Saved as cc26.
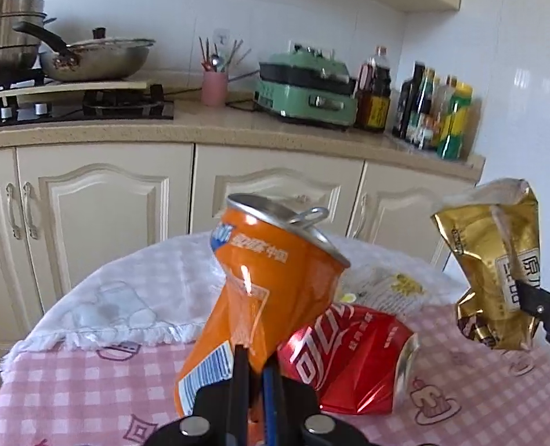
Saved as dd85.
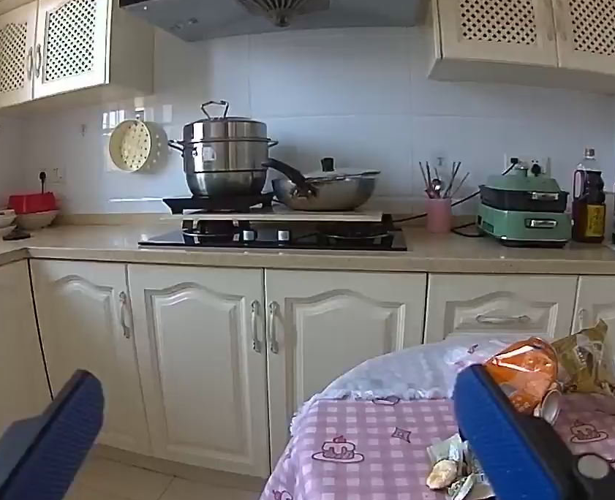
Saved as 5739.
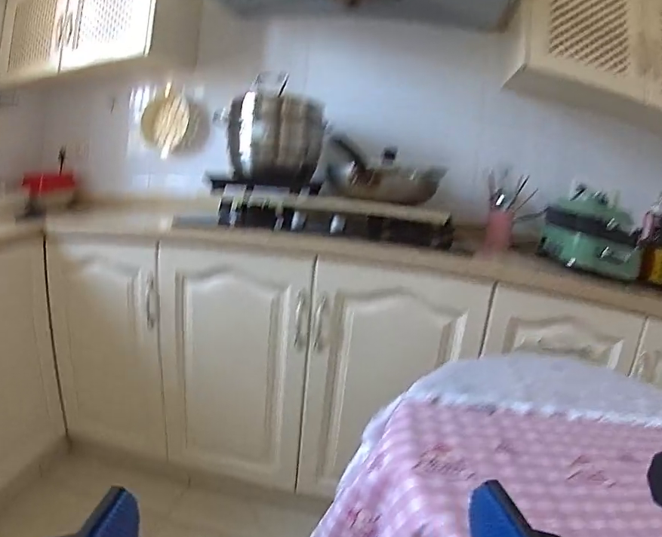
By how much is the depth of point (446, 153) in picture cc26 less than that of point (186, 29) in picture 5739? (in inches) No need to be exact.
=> 21 inches
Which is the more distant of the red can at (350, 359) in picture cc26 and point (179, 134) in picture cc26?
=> Point (179, 134) in picture cc26
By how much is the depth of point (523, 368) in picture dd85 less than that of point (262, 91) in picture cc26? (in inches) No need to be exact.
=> 22 inches
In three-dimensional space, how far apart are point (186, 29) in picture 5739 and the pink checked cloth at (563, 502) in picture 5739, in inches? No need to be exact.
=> 68 inches
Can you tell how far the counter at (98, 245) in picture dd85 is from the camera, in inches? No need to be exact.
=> 51 inches
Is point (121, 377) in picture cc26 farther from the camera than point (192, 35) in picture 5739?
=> Nope
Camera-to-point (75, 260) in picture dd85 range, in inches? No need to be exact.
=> 49 inches
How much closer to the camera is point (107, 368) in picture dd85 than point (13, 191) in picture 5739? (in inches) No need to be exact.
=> 9 inches
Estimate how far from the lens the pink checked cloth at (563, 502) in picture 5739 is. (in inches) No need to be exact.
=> 13 inches
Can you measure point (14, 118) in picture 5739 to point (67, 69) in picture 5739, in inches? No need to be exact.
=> 17 inches
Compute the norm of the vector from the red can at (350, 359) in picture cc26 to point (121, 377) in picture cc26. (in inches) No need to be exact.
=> 7 inches
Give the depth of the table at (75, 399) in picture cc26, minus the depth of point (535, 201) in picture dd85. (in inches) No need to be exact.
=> -35 inches
